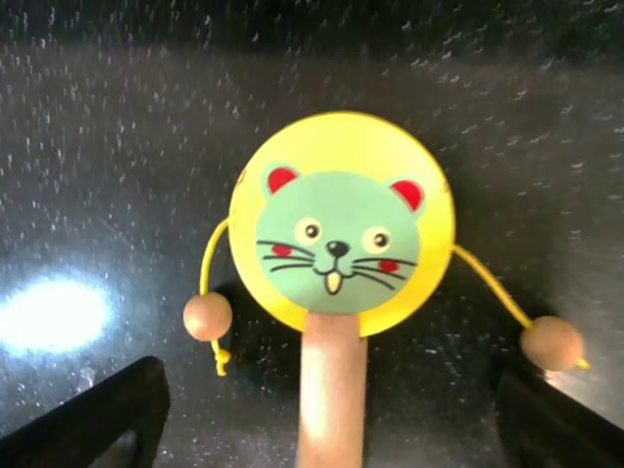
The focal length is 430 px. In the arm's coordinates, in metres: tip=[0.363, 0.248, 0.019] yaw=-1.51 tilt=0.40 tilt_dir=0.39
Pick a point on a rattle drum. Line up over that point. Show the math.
Rattle drum: at (342, 247)
Going straight down, the gripper lands at: (338, 368)
Offset right in the image ≈ 0.001 m
Offset up in the image ≈ 0.029 m
Image right, in the arm's axes = (cos(yaw), sin(yaw)) = (cos(-1.51), sin(-1.51)) = (0.061, -0.998)
Image up, in the arm's axes = (-sin(yaw), cos(yaw)) = (0.998, 0.061)
Move = offset right × image right + offset up × image up = 0.001 × (0.061, -0.998) + 0.029 × (0.998, 0.061) = (0.029, 0.001) m
Goal = tip + move = (0.363, 0.248) + (0.029, 0.001) = (0.392, 0.249) m
Length of the move = √(0.029² + 0.001²) = 0.029 m
Already lined up (within 0.02 m)? 0.029 ≥ 0.02, so no
